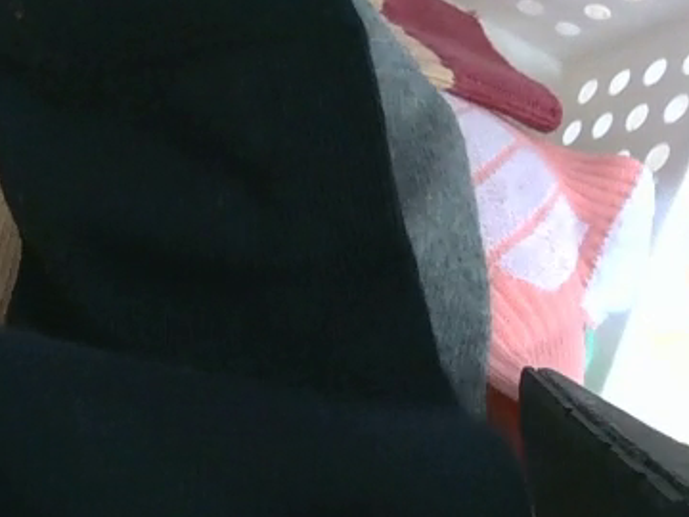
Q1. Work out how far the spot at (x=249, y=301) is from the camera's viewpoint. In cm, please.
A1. 13.9 cm.

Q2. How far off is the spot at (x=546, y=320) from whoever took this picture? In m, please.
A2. 0.176 m.

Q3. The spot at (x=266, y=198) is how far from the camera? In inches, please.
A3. 5.3 in.

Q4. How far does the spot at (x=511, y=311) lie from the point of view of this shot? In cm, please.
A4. 17.1 cm.

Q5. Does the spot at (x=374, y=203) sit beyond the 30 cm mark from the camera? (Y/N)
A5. N.

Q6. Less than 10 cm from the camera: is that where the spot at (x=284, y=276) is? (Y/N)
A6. N.

